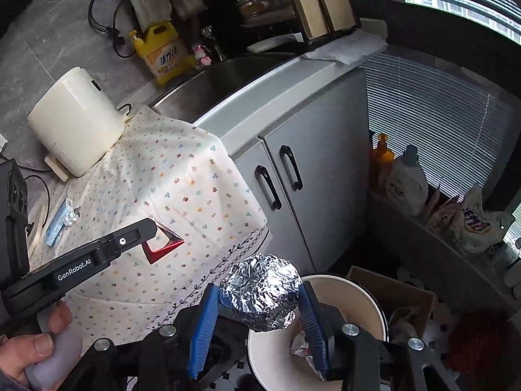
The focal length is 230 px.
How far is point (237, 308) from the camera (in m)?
0.115
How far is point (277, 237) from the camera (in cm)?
56.2
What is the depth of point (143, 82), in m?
0.605
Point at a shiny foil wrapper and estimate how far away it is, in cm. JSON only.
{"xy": [260, 288], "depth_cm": 11.8}
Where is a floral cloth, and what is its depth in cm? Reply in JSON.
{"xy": [167, 170], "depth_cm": 29.6}
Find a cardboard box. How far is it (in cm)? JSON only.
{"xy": [392, 295], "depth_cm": 61.7}
